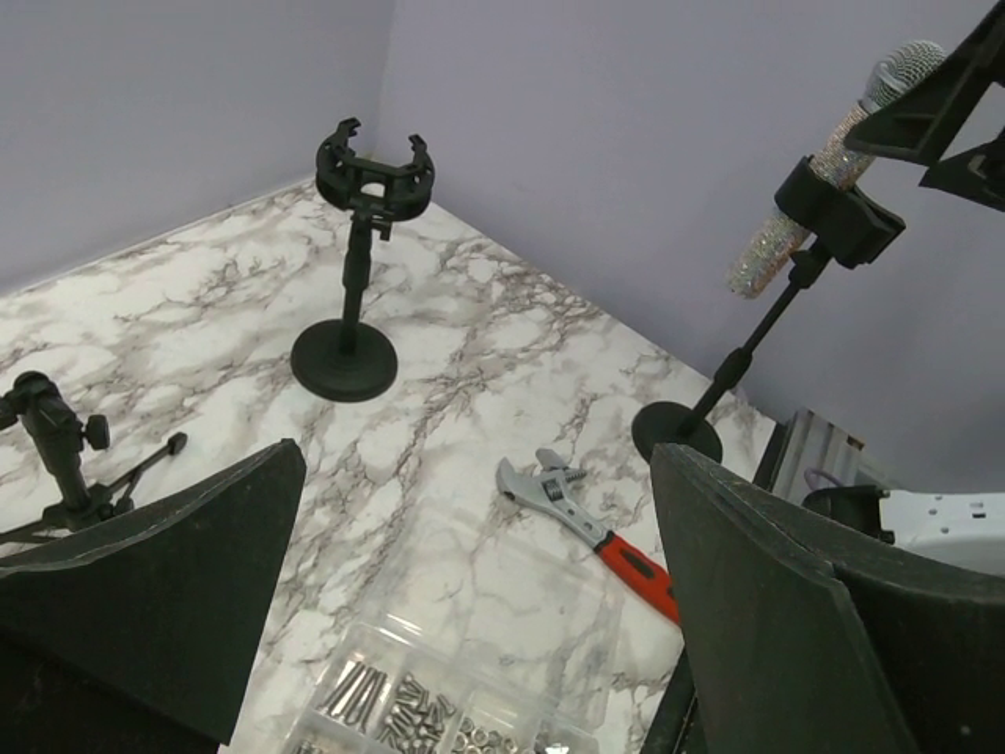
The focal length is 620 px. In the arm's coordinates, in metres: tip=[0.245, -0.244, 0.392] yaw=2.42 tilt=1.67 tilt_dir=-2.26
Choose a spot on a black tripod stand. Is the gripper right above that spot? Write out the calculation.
Black tripod stand: at (57, 432)
Where the gripper would land: below the image
Error right in the image ≈ -0.199 m
Error up in the image ≈ 0.130 m
Image right, in the arm's axes = (cos(yaw), sin(yaw)) = (cos(2.42), sin(2.42)) = (-0.751, 0.661)
Image up, in the arm's axes = (-sin(yaw), cos(yaw)) = (-0.661, -0.751)
Move = error right × image right + error up × image up = -0.199 × (-0.751, 0.661) + 0.130 × (-0.661, -0.751) = (0.064, -0.229) m
Target = tip + move = (0.245, -0.244) + (0.064, -0.229) = (0.309, -0.473) m
Distance to move = √(0.064² + (-0.229)²) = 0.238 m
Lined up (within 0.02 m)? 0.238 ≥ 0.02, so no
